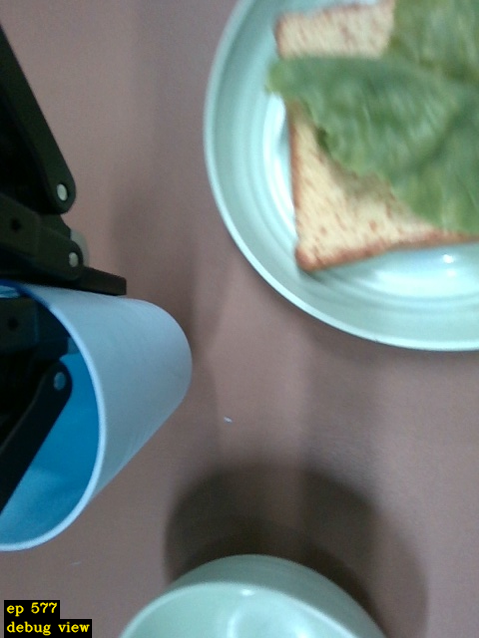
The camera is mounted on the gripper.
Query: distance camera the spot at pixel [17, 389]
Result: 0.103 metres
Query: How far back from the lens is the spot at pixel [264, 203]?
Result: 0.190 metres
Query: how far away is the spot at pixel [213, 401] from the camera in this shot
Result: 0.208 metres
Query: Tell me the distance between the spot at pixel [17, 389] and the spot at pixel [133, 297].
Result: 0.123 metres
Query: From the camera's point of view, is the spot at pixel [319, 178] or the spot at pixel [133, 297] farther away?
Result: the spot at pixel [133, 297]
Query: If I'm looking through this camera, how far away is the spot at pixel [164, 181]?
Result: 0.215 metres
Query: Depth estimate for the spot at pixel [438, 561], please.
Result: 0.176 metres
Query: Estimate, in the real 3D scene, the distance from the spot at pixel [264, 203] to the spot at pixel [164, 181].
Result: 0.063 metres
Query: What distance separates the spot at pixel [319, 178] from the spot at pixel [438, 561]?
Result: 0.181 metres
